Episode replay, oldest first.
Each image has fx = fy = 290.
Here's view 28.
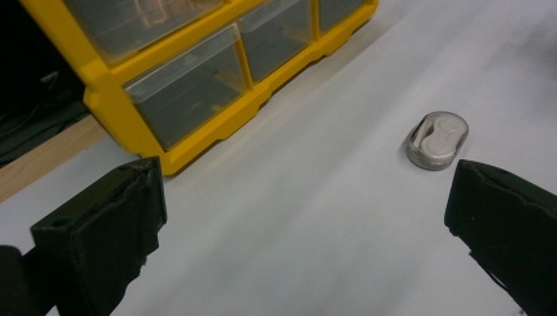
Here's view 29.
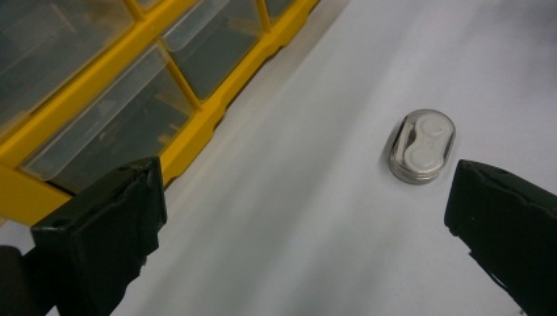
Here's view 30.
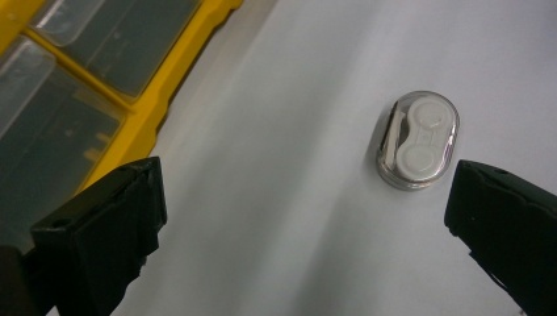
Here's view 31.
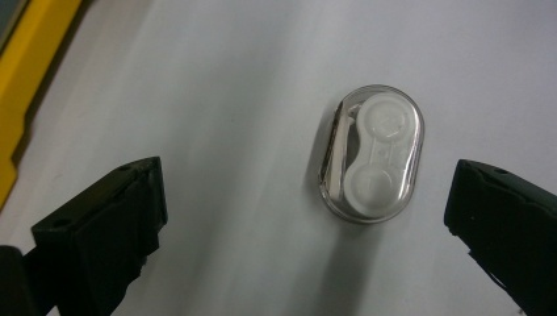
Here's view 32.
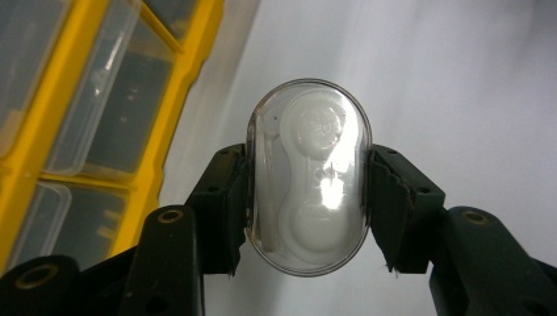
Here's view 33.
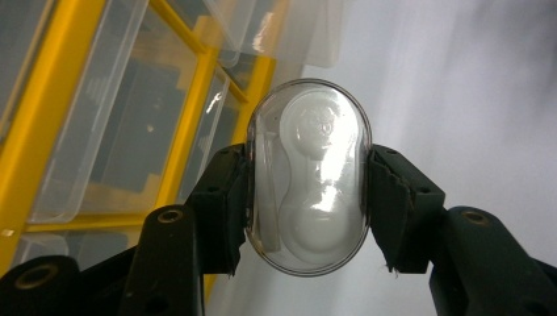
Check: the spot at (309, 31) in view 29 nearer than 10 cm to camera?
No.
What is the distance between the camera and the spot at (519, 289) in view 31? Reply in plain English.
That's 7 cm.
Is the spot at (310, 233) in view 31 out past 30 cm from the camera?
No.
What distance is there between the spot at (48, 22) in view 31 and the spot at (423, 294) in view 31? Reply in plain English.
The distance is about 24 cm.
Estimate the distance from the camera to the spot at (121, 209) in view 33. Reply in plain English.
Estimated at 16 cm.
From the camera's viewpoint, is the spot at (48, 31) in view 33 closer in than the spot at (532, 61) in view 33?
Yes.
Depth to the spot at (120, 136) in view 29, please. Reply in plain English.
It's 21 cm away.
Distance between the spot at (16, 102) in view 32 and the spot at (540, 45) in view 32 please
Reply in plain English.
approx 36 cm
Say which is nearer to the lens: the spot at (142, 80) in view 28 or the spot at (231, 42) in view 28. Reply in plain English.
The spot at (142, 80) in view 28 is nearer.
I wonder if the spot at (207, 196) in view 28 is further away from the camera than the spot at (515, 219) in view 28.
Yes.
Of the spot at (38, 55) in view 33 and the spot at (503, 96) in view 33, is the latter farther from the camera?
Yes.
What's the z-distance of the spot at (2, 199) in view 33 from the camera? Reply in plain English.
It's about 11 cm away.
